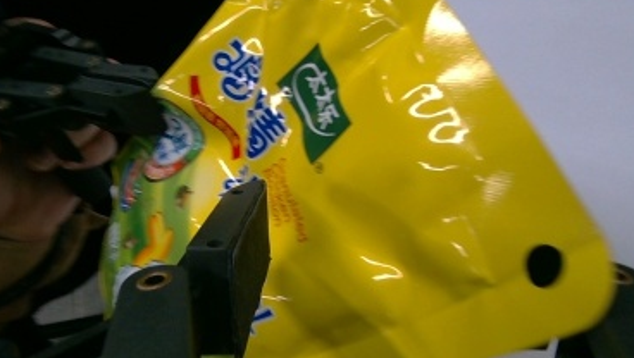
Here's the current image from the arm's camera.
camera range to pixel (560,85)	11.1in.
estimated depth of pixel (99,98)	6.6in.
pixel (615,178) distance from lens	8.5in.
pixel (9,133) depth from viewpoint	7.4in.
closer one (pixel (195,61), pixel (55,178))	Pixel (195,61).
